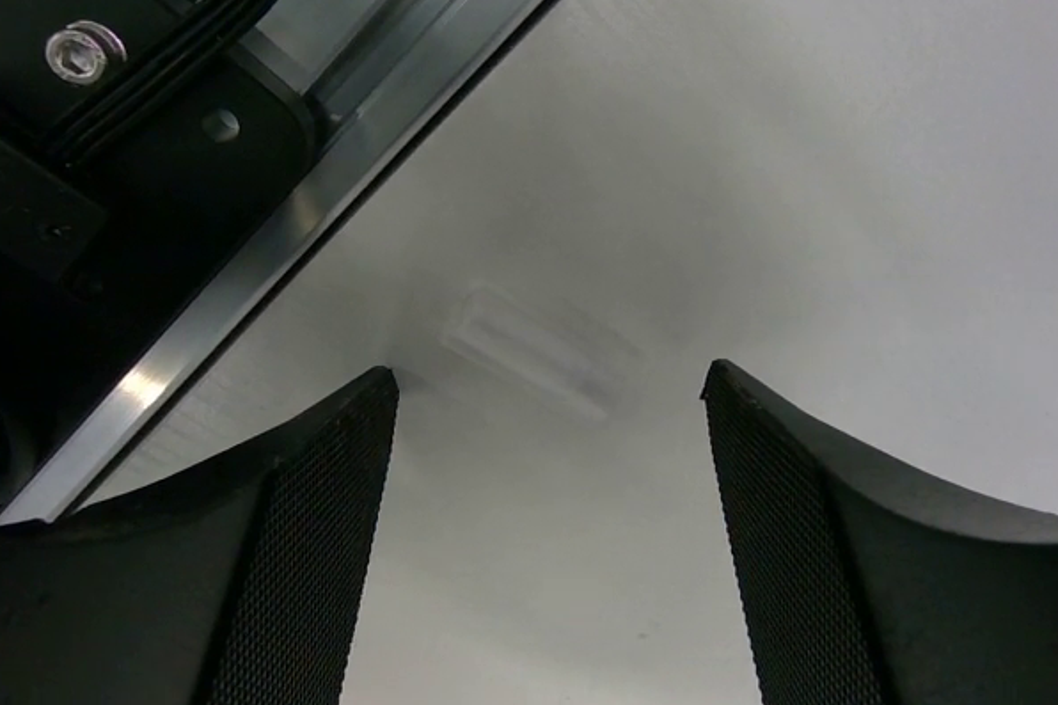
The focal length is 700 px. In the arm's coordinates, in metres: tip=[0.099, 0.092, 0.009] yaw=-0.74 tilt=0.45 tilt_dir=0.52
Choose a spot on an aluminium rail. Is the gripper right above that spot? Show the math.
Aluminium rail: pixel (419, 93)
Spot straight below the gripper: (539, 361)
Gap right in the image ≈ -0.021 m
Gap up in the image ≈ 0.060 m
Image right, in the arm's axes = (cos(yaw), sin(yaw)) = (cos(-0.74), sin(-0.74)) = (0.738, -0.674)
Image up, in the arm's axes = (-sin(yaw), cos(yaw)) = (0.674, 0.738)
Move = gap right × image right + gap up × image up = -0.021 × (0.738, -0.674) + 0.060 × (0.674, 0.738) = (0.025, 0.058) m
New position = tip + move = (0.099, 0.092) + (0.025, 0.058) = (0.124, 0.150) m
Length of the move = √(0.025² + 0.058²) = 0.063 m
Lined up (within 0.02 m)? 0.063 ≥ 0.02, so no
